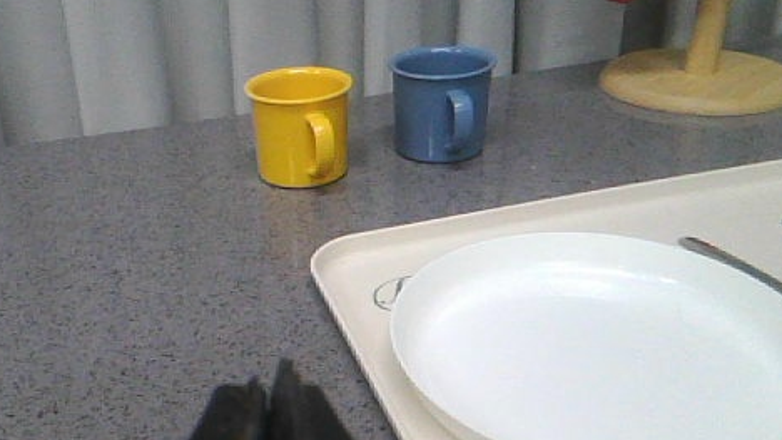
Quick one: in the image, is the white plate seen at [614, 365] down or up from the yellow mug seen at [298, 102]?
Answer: down
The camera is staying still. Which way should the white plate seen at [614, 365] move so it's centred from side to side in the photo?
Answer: left
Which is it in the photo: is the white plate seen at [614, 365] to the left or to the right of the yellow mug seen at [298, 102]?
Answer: right
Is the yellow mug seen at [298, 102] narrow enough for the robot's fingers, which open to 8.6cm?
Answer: Yes
